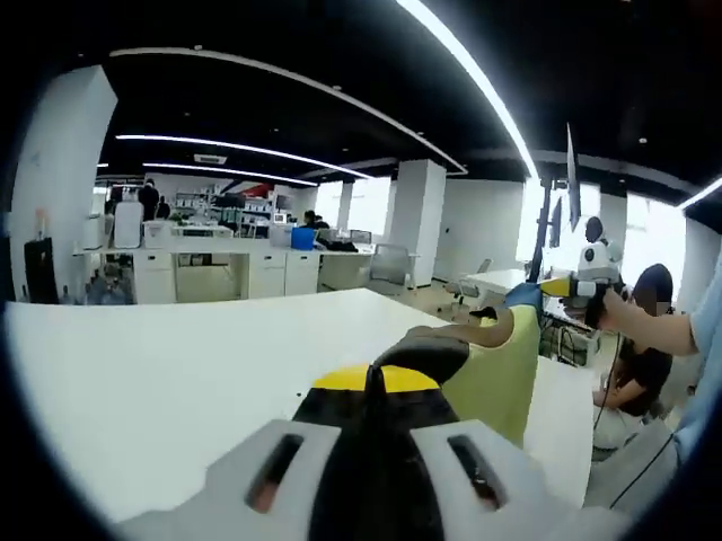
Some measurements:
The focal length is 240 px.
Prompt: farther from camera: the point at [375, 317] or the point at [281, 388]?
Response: point at [375, 317]

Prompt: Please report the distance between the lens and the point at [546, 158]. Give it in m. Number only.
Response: 3.1

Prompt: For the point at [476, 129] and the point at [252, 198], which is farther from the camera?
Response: point at [252, 198]

